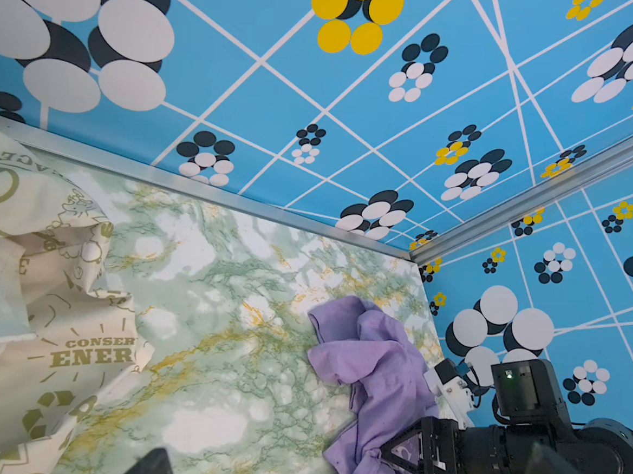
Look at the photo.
From the fingertips, how far forward (along the gripper axis) is the cloth at (366, 354)? (Unit: centimetres) Leave out the unit.
32.4
left/right distance from the fingertips to the cloth at (366, 354)
(Unit: centimetres)
right by 3.1
